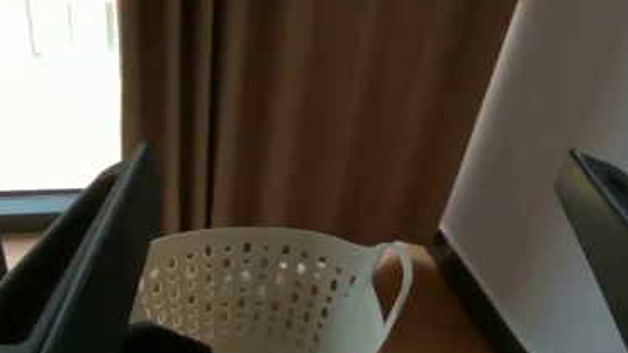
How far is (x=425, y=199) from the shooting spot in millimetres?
1411

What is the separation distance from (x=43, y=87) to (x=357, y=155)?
0.742 metres

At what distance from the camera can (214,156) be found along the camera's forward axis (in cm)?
112.3

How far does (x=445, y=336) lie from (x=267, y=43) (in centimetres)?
75.5

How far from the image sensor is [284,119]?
1107 millimetres

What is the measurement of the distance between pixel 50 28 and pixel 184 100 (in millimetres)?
415

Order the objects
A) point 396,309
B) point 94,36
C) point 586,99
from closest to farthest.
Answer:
point 396,309, point 586,99, point 94,36

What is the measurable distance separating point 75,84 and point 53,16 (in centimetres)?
15.8

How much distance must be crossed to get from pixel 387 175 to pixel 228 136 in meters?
0.431

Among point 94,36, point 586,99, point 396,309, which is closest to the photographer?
point 396,309

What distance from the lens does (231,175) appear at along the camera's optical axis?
1.152 m

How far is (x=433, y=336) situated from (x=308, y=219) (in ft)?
1.293

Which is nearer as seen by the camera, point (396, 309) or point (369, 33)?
point (396, 309)

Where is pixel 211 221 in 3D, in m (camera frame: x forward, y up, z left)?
(1.208, -0.098, 0.221)

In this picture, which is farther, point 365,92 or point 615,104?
point 365,92

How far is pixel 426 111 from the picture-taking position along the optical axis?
1.267 meters

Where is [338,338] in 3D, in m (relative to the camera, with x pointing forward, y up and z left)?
(0.993, -0.293, -0.047)

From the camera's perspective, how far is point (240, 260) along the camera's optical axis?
996 mm

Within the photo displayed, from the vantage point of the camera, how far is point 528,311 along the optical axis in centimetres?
113.9

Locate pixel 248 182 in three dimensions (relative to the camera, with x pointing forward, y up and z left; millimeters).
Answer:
(1184, -12, 136)

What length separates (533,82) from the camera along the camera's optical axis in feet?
3.726

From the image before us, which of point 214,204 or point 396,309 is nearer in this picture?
point 396,309

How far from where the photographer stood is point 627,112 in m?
0.918
